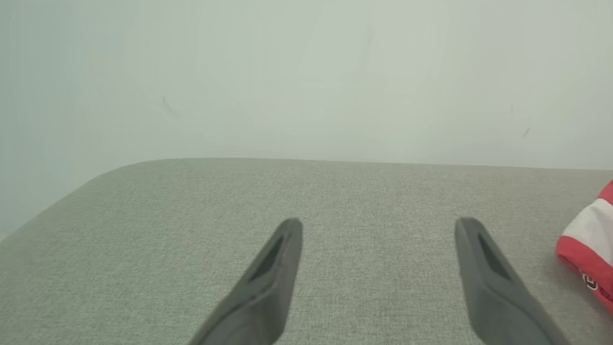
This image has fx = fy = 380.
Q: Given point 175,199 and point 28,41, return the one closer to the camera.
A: point 175,199
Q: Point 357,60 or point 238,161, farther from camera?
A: point 357,60
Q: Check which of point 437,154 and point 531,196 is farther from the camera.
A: point 437,154
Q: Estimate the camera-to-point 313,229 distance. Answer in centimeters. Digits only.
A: 32.4
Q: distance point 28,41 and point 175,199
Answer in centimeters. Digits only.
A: 46.4
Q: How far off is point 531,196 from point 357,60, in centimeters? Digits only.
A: 34.4
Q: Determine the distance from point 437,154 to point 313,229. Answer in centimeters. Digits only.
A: 37.8
